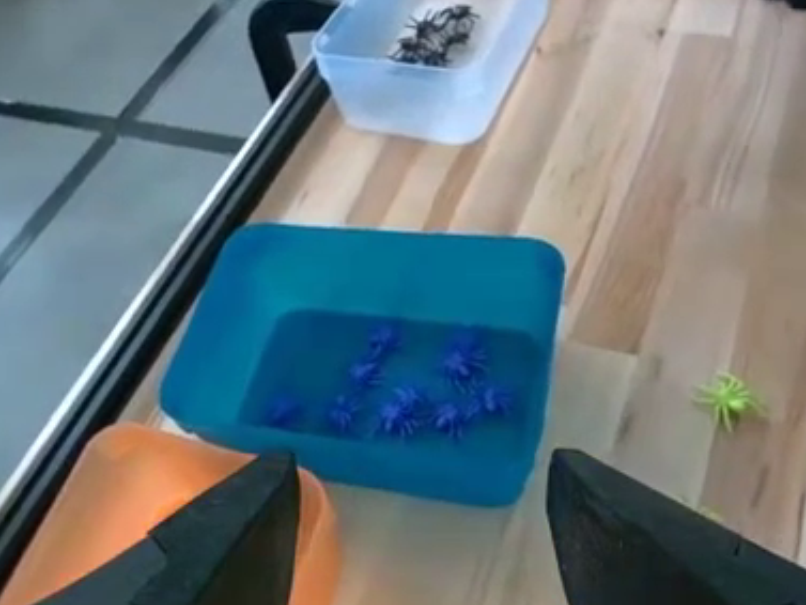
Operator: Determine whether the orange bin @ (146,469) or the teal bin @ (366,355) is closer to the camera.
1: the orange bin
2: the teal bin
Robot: 1
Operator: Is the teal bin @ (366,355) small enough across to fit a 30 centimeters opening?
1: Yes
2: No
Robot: 1
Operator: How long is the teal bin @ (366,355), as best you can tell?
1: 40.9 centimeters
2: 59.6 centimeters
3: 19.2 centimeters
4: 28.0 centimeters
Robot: 3
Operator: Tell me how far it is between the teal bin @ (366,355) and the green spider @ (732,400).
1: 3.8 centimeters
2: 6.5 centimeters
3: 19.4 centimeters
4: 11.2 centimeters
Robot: 3
